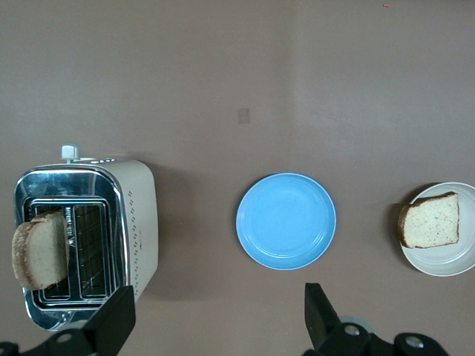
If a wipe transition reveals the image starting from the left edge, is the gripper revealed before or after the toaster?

after

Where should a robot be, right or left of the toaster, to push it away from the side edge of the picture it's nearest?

left

